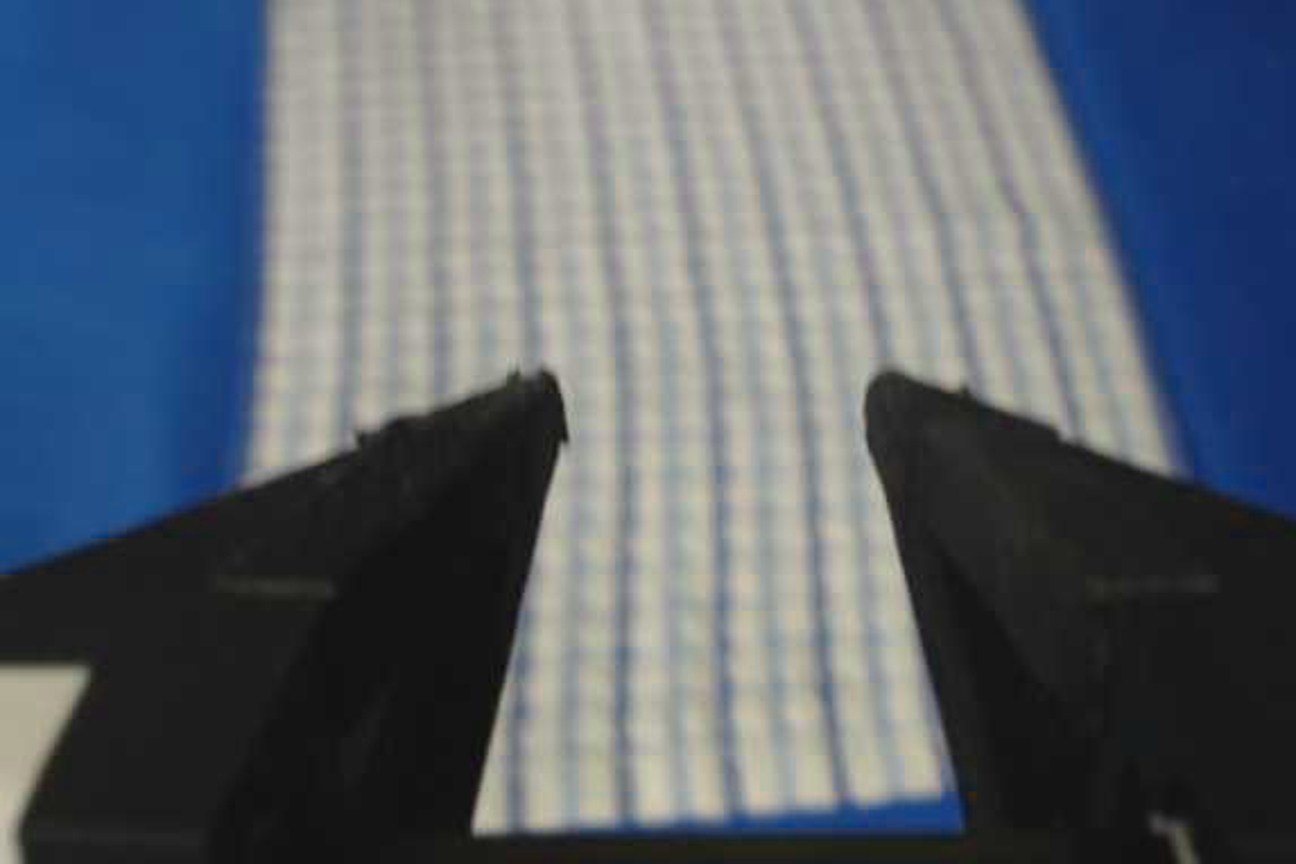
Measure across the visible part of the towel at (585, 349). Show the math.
Real size ≈ 26.9 cm
Opposite edges: (258, 364), (1135, 325)
Size in the image = √((1135 − 258)² + (364 − 325)²) = 878 px
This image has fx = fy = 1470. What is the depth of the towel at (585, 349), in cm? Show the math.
Distance = focal length × real size / size in the image = 1470 × 26.9 / 878 = 45.0 cm
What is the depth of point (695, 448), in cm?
42.7
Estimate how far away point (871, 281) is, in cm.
46.6
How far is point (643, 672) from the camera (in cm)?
38.7
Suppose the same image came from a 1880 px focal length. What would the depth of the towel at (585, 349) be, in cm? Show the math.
Distance = focal length × real size / size in the image = 1880 × 26.9 / 878 = 57.6 cm
